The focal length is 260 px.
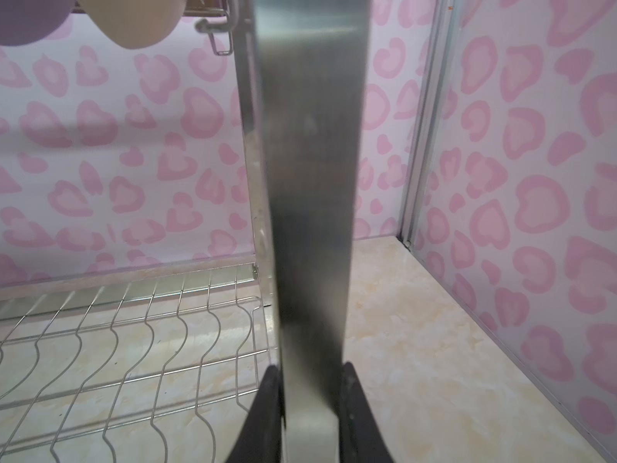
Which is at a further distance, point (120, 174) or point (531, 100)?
point (120, 174)

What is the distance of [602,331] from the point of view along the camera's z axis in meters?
0.289

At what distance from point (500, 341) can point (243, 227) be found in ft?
1.591

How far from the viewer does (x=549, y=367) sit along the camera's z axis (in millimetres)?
346

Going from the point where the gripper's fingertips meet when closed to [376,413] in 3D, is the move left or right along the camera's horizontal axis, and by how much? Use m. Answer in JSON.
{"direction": "right", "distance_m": 0.073}

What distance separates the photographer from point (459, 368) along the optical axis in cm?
31.7

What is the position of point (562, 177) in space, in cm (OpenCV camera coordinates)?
(30.4, -6.0, 31.3)

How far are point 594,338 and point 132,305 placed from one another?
614 mm

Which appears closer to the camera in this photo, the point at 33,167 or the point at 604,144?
the point at 604,144

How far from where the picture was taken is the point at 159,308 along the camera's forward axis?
39.8cm

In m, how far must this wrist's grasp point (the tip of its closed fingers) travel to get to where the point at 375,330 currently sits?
0.297

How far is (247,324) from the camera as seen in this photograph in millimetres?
374

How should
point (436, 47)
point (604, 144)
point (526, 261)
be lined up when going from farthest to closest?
1. point (436, 47)
2. point (526, 261)
3. point (604, 144)

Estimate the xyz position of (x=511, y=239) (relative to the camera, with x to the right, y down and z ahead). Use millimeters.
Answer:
(297, 12, 381)

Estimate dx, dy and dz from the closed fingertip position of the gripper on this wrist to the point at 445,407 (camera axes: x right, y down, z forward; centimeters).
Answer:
(14.9, 12.7, 18.5)

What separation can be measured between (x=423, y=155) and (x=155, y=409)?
22.01 inches

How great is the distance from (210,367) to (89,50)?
0.445m

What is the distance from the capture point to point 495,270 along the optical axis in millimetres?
412

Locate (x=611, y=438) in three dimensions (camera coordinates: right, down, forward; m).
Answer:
(0.336, 0.215, 0.289)

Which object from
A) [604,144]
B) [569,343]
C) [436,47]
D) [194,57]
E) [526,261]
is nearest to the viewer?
[604,144]

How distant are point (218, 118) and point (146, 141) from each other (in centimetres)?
12.3

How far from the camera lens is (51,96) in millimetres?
379

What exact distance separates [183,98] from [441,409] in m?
0.528

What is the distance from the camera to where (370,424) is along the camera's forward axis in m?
0.067

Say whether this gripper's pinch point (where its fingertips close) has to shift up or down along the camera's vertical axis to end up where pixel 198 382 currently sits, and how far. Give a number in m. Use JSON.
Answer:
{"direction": "down", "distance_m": 0.114}

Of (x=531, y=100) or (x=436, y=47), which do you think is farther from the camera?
(x=436, y=47)

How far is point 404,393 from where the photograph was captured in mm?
292
